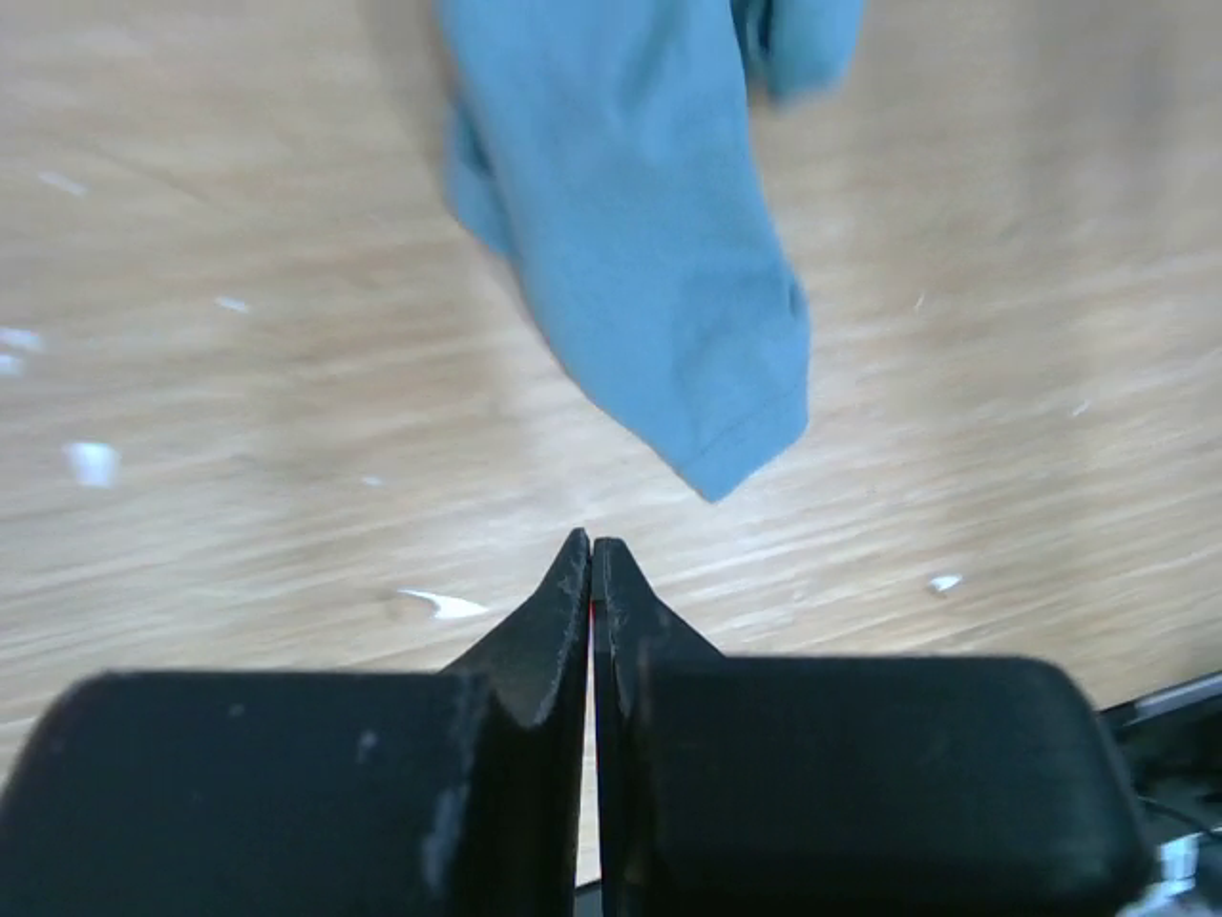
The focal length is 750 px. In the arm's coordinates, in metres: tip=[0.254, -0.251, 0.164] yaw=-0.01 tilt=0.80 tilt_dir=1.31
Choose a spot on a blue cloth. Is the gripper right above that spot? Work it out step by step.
Blue cloth: at (600, 167)
Going straight down, the gripper lands at: (507, 470)
Gap right in the image ≈ 0.022 m
Gap up in the image ≈ 0.097 m
Image right, in the arm's axes = (cos(yaw), sin(yaw)) = (cos(-0.01), sin(-0.01)) = (1.000, -0.010)
Image up, in the arm's axes = (-sin(yaw), cos(yaw)) = (0.010, 1.000)
Move = gap right * image right + gap up * image up = 0.022 * (1.000, -0.010) + 0.097 * (0.010, 1.000) = (0.023, 0.097) m
New position = tip + move = (0.254, -0.251) + (0.023, 0.097) = (0.277, -0.154) m
Length of the move = sqrt(0.023^2 + 0.097^2) = 0.100 m
Lined up (within 0.02 m)? 0.100 >= 0.02, so no
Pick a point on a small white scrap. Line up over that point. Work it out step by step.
Small white scrap: at (96, 459)
Going straight down, the gripper lands at: (507, 470)
Gap right in the image ≈ -0.138 m
Gap up in the image ≈ 0.008 m
Image right, in the arm's axes = (cos(yaw), sin(yaw)) = (cos(-0.01), sin(-0.01)) = (1.000, -0.010)
Image up, in the arm's axes = (-sin(yaw), cos(yaw)) = (0.010, 1.000)
Move = gap right * image right + gap up * image up = -0.138 * (1.000, -0.010) + 0.008 * (0.010, 1.000) = (-0.138, 0.009) m
New position = tip + move = (0.254, -0.251) + (-0.138, 0.009) = (0.116, -0.242) m
Length of the move = sqrt((-0.138)^2 + 0.009^2) = 0.138 m
Lined up before moving (within 0.02 m)? 0.138 >= 0.02, so no
